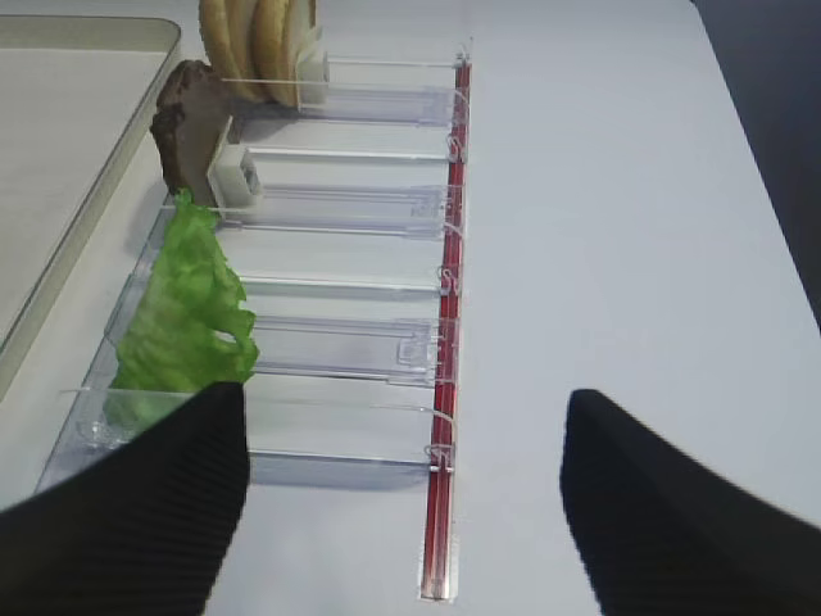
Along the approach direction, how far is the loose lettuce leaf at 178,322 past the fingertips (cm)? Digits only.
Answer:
15.4
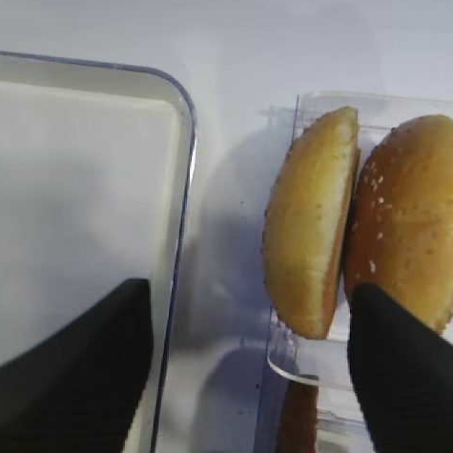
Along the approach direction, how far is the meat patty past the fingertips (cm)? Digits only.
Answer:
3.5
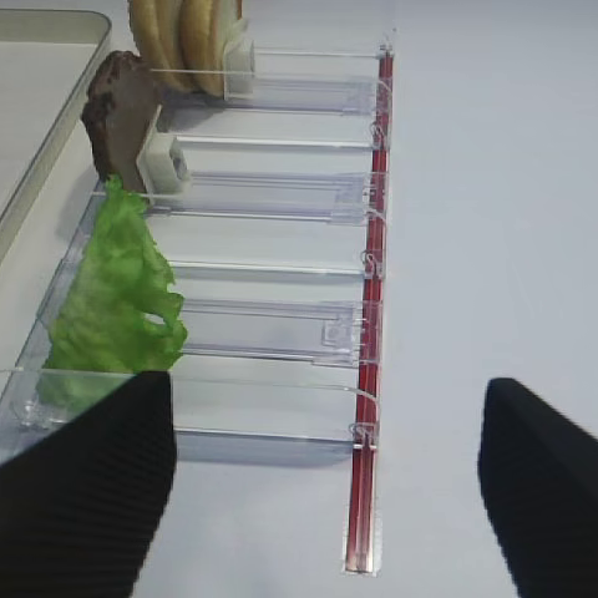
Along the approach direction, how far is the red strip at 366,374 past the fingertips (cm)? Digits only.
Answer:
17.7
